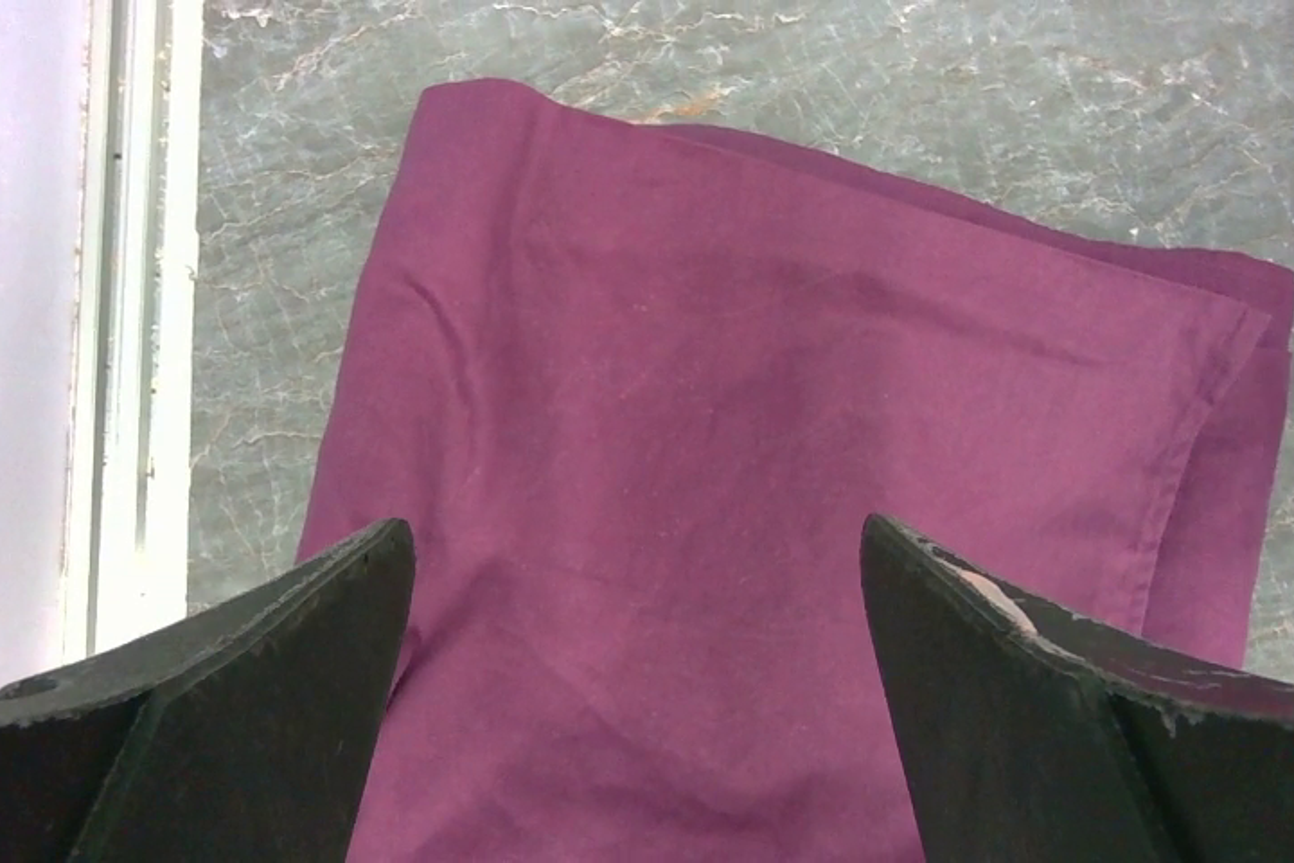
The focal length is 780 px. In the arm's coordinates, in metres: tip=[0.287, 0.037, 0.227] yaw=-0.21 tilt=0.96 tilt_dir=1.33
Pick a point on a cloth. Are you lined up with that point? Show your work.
Cloth: at (712, 346)
Where the gripper would land, going straight down: (620, 513)
Offset right in the picture ≈ 0.036 m
Offset up in the picture ≈ 0.066 m
Picture right, in the arm's axes = (cos(yaw), sin(yaw)) = (cos(-0.21), sin(-0.21)) = (0.978, -0.208)
Picture up, in the arm's axes = (-sin(yaw), cos(yaw)) = (0.208, 0.978)
Move = offset right × picture right + offset up × picture up = 0.036 × (0.978, -0.208) + 0.066 × (0.208, 0.978) = (0.049, 0.057) m
Target = tip + move = (0.287, 0.037) + (0.049, 0.057) = (0.336, 0.094) m
Length of the move = √(0.049² + 0.057²) = 0.075 m
Lined up (within 0.02 m)? 0.075 ≥ 0.02, so no
